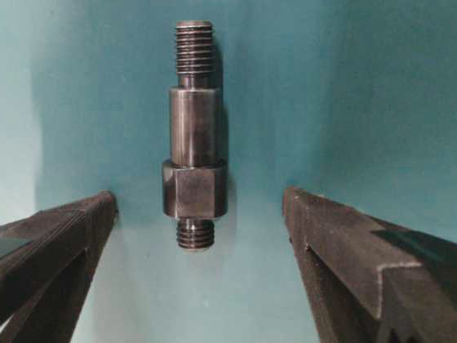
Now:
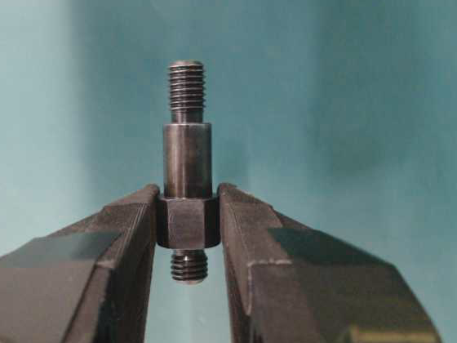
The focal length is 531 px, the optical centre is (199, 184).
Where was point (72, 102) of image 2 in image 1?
[60, 33]
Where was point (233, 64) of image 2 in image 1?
out of view
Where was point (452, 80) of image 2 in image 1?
out of view
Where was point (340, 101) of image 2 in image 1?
[406, 56]
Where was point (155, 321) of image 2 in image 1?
[152, 306]
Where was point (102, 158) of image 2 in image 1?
[97, 109]
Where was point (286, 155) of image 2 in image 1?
[329, 120]
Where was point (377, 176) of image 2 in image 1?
[437, 153]
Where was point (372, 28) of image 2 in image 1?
out of view
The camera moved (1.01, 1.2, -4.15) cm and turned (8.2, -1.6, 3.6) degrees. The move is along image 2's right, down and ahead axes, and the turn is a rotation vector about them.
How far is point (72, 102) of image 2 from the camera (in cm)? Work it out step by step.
In image 1: (60, 33)
Lens distortion: small
With the camera's turn undone = (60, 33) rotated by (-8.2, 1.6, -3.6) degrees = (73, 121)
Disparity in y = 121 − 102 = 19 px
Pixels from centre = 121 − 184 = -63 px
Depth = (focal length × move down − pixels from centre × move ahead) ÷ disparity = (531 × 1.2 − (-63) × (-4.15)) ÷ 19 = (637.2 − 261.45) ÷ 19 = 375.75 ÷ 19 = 19.8 cm
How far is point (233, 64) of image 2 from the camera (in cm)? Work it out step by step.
In image 1: out of view, so can't triangulate
Estimated depth ≈ 19.6 cm
